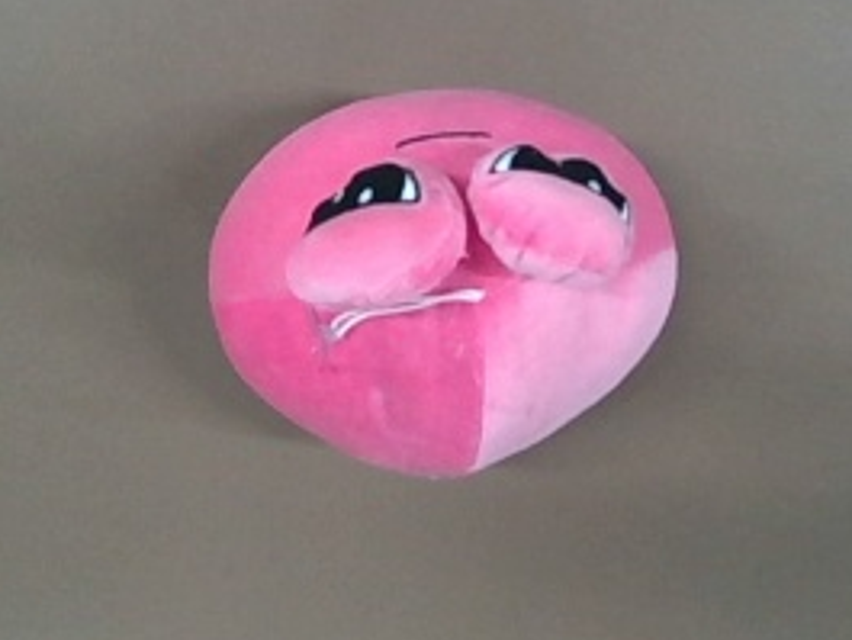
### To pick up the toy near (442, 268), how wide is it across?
17.5 centimeters

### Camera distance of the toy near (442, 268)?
38.8 centimeters

